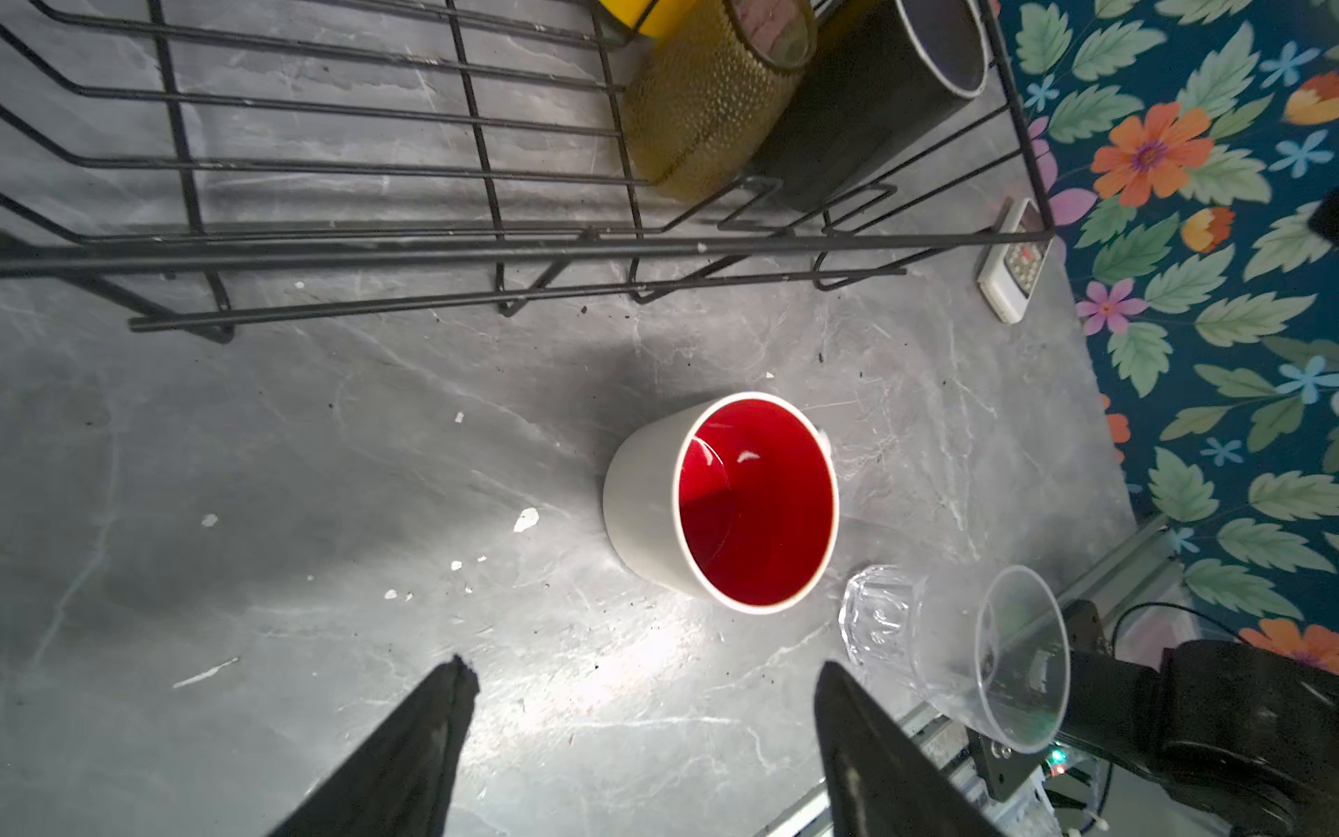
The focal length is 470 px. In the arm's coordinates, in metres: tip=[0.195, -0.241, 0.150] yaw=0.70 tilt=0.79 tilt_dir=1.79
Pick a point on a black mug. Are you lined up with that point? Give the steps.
Black mug: pixel (899, 65)
Spot straight below the gripper: (506, 604)
Gap right in the image ≈ 0.136 m
Gap up in the image ≈ 0.222 m
Image right, in the arm's axes = (cos(yaw), sin(yaw)) = (cos(0.70), sin(0.70)) = (0.765, 0.644)
Image up, in the arm's axes = (-sin(yaw), cos(yaw)) = (-0.644, 0.765)
Move = gap right · image right + gap up · image up = 0.136 · (0.765, 0.644) + 0.222 · (-0.644, 0.765) = (-0.039, 0.257) m
Target = tip + move = (0.195, -0.241) + (-0.039, 0.257) = (0.156, 0.016) m
Distance to move = √((-0.039)² + 0.257²) = 0.260 m
Lined up (within 0.02 m)? 0.260 ≥ 0.02, so no
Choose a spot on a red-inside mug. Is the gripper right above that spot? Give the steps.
Red-inside mug: pixel (722, 478)
Spot straight below the gripper: (506, 604)
Gap right in the image ≈ 0.111 m
Gap up in the image ≈ 0.058 m
Image right, in the arm's axes = (cos(yaw), sin(yaw)) = (cos(0.70), sin(0.70)) = (0.765, 0.644)
Image up, in the arm's axes = (-sin(yaw), cos(yaw)) = (-0.644, 0.765)
Move = gap right · image right + gap up · image up = 0.111 · (0.765, 0.644) + 0.058 · (-0.644, 0.765) = (0.048, 0.116) m
Target = tip + move = (0.195, -0.241) + (0.048, 0.116) = (0.243, -0.125) m
Distance to move = √(0.048² + 0.116²) = 0.126 m
Lined up (within 0.02 m)? 0.126 ≥ 0.02, so no
